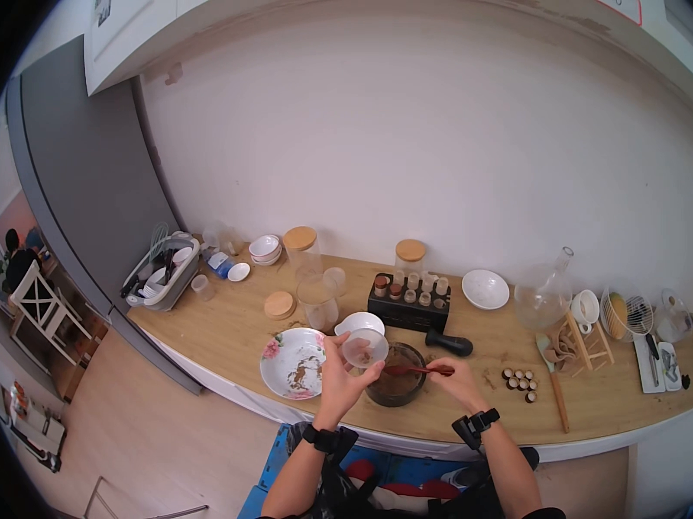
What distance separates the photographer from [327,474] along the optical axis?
49.3 cm

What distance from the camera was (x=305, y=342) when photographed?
67.7 cm

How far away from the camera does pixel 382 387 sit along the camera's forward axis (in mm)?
504

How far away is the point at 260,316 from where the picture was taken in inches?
30.43

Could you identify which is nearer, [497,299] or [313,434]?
[313,434]

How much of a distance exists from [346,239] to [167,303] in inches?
26.94

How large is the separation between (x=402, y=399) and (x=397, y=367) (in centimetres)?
7.6

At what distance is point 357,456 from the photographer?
3.035ft

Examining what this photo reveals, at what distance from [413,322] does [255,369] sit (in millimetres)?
440

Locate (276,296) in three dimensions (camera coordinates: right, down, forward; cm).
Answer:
(-21.4, 11.2, 78.8)

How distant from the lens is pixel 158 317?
0.80m

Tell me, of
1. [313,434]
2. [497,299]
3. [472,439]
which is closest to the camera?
[313,434]

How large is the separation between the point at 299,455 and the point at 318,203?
0.71 m

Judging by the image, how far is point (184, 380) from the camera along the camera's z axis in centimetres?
117.2

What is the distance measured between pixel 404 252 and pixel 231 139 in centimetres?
66.3

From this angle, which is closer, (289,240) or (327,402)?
(327,402)

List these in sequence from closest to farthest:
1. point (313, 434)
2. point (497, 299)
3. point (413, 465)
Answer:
point (313, 434)
point (497, 299)
point (413, 465)

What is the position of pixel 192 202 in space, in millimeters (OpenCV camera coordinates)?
(-614, -221, 913)

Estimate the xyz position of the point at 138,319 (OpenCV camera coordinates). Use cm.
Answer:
(-83.7, 23.0, 80.1)

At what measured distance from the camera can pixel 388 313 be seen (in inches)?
27.04

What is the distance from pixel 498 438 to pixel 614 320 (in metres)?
0.62

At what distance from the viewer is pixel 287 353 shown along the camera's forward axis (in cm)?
66.3

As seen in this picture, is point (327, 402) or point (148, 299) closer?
point (327, 402)
